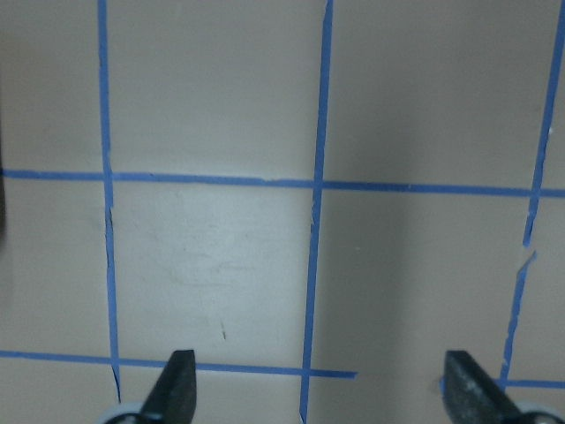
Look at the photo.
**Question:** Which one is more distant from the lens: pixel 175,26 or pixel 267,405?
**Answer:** pixel 267,405

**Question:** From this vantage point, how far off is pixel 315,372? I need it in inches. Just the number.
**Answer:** 19.8

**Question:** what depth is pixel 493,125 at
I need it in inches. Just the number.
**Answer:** 17.1

